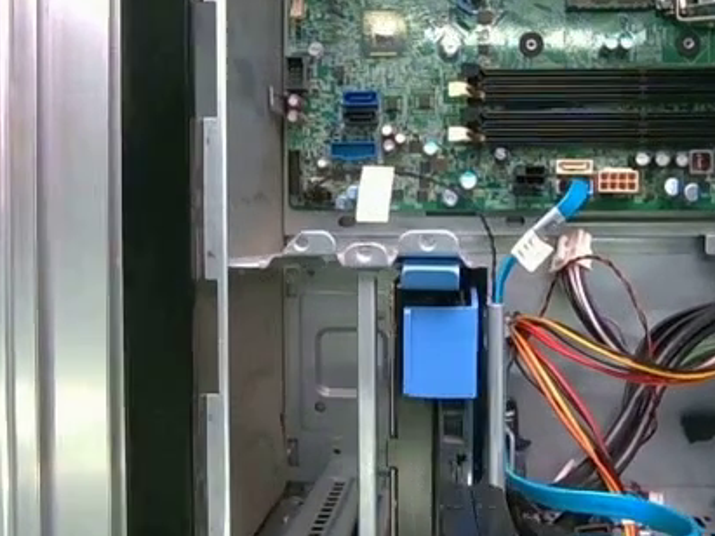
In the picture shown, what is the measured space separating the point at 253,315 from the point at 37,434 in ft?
0.545

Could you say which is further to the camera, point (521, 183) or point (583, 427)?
point (521, 183)

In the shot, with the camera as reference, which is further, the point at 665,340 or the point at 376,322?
the point at 665,340

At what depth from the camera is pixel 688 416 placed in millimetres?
334

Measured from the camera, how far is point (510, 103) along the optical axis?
1.051 ft

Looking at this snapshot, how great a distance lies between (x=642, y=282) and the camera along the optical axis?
1.078 ft

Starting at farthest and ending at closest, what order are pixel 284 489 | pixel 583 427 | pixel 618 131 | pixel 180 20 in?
1. pixel 284 489
2. pixel 618 131
3. pixel 583 427
4. pixel 180 20

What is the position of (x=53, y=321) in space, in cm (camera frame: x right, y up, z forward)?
(-16.3, -2.8, 38.7)

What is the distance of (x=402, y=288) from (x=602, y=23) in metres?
0.200

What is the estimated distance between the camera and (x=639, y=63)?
0.314 m

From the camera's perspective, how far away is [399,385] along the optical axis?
203mm

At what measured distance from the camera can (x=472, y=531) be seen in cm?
13.2

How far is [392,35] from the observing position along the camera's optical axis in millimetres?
331

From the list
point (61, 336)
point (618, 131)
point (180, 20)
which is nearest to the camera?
point (180, 20)

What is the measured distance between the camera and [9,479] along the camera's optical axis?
1.297 feet

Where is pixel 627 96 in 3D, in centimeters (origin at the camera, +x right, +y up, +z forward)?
(12.6, 8.0, 30.9)

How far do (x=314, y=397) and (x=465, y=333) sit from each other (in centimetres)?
18.0

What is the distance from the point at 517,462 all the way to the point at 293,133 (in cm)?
19.8

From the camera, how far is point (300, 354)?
1.186 feet

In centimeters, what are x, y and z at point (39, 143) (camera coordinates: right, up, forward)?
(-17.0, 6.7, 38.4)

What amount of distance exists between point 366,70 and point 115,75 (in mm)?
138

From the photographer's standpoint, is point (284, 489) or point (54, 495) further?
point (54, 495)

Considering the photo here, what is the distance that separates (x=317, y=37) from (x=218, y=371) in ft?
0.660
